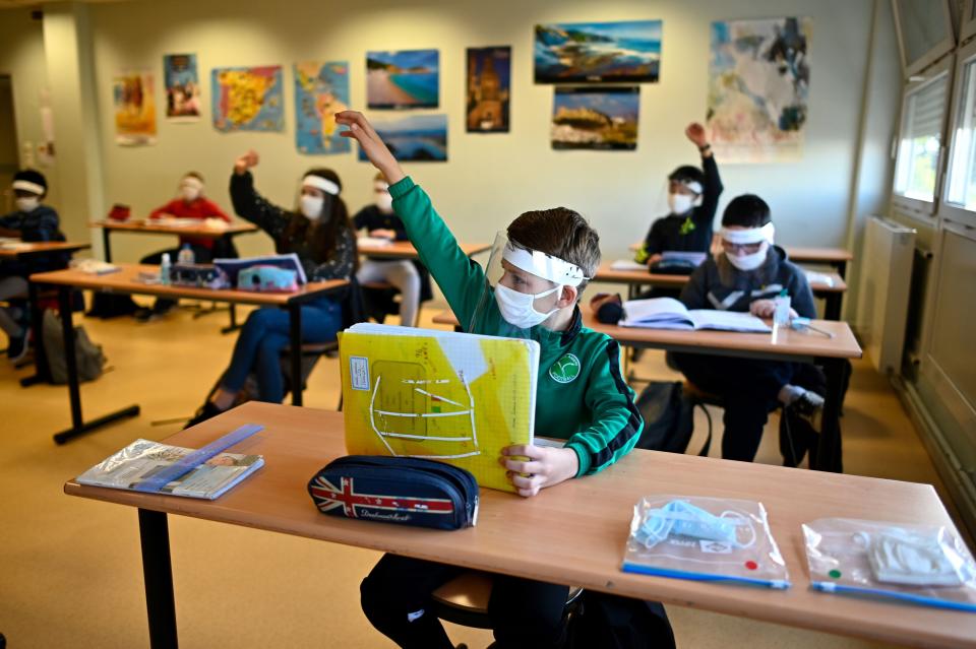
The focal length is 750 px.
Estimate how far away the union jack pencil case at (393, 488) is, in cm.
109.9
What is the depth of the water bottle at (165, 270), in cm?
324.4
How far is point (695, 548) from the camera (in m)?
1.04
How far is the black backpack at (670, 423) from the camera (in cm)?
244.7
